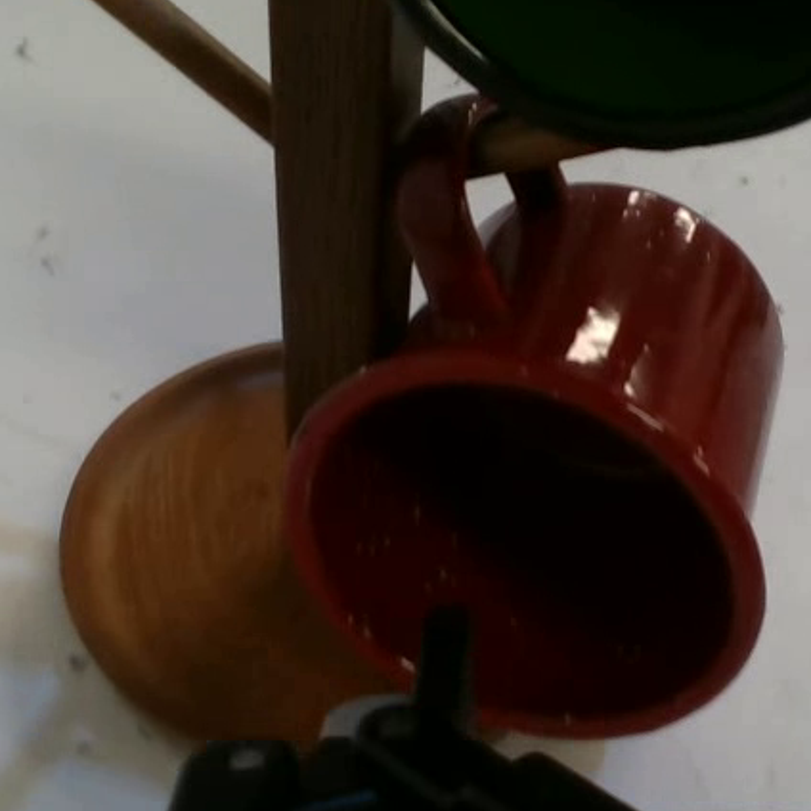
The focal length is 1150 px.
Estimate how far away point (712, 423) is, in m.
0.216
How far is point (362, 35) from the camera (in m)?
0.201
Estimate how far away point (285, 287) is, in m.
0.249
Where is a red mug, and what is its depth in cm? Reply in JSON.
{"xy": [544, 467], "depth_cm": 30.8}
